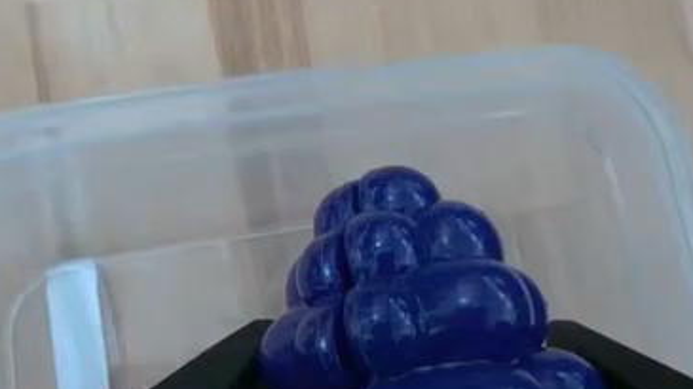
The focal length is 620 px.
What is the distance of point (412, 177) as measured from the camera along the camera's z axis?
0.100 m

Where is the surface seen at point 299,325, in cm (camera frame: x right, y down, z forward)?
(-0.7, 1.8, 8.5)

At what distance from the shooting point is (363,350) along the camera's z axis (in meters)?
0.077

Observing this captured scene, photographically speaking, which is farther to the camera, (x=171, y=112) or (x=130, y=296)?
(x=130, y=296)

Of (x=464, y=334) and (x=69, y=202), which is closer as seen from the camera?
(x=464, y=334)

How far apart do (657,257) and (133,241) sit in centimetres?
14.3

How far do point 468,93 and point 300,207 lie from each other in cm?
5.9

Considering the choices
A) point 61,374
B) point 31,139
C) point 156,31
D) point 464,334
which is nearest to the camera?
point 464,334

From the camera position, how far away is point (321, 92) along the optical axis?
117 millimetres

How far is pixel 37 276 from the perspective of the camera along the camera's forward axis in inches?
6.03

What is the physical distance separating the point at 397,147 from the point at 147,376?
88 mm

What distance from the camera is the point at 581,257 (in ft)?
0.552

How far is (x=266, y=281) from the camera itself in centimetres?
15.8

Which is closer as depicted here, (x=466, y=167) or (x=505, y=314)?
(x=505, y=314)

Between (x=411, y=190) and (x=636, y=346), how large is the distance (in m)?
0.105

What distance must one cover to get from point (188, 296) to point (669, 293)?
132mm

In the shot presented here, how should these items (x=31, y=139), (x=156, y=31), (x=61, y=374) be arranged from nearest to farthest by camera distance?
1. (x=31, y=139)
2. (x=61, y=374)
3. (x=156, y=31)

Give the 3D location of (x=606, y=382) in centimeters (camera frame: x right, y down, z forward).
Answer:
(3.5, 2.6, 8.1)

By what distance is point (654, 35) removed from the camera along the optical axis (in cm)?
18.5

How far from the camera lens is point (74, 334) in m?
0.151

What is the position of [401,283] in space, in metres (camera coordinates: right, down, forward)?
(0.007, 0.012, 0.082)

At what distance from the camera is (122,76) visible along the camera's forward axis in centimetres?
16.6

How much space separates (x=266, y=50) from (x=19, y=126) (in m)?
0.076
